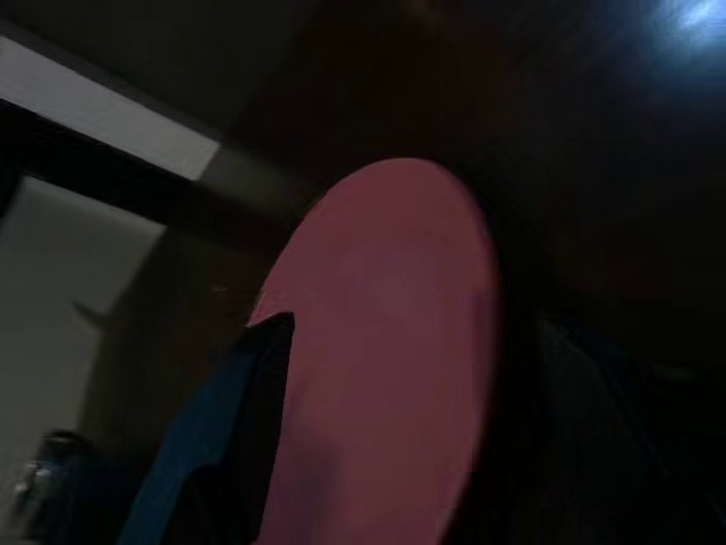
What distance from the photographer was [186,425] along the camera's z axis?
0.235 ft

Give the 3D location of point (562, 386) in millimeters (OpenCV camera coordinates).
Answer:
(39, 23, 89)

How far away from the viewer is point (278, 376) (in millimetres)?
98

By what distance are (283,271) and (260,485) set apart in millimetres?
223

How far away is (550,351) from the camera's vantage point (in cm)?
9.5

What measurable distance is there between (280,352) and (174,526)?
0.143 ft

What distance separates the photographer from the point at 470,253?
0.538ft

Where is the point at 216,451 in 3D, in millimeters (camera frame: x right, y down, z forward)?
(-21, 26, 65)

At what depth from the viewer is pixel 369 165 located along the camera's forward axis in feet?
0.858

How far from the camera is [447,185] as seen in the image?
0.191 meters

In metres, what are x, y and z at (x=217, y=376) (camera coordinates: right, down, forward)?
(-0.026, 0.019, 0.080)

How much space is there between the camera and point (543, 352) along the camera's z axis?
0.098m

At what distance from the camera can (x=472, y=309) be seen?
15.3 cm

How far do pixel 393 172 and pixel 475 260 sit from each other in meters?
0.086

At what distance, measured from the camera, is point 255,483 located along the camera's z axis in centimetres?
7.9

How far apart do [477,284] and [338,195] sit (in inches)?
5.32
